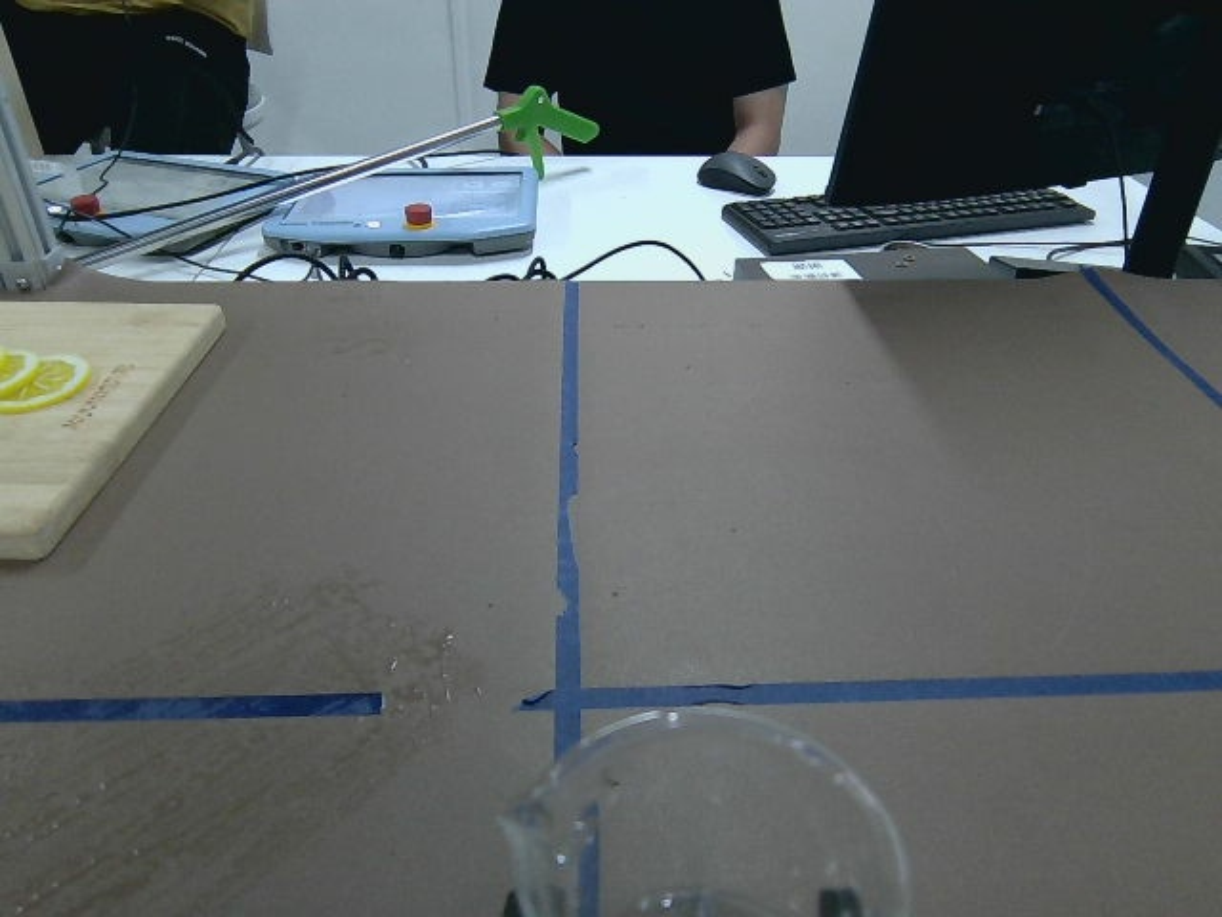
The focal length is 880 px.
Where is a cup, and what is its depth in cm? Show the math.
Position in the image: (694, 810)
Endpoints: (508, 811), (884, 811)
Span in pixels = 884 − 508 = 376 px
True span ≈ 12.6 cm
Depth = focal length × true span ÷ span in pixels = 880 × 12.6 ÷ 376 = 29.5 cm
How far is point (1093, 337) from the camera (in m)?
0.606
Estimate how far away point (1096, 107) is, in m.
0.741
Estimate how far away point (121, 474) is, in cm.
45.6
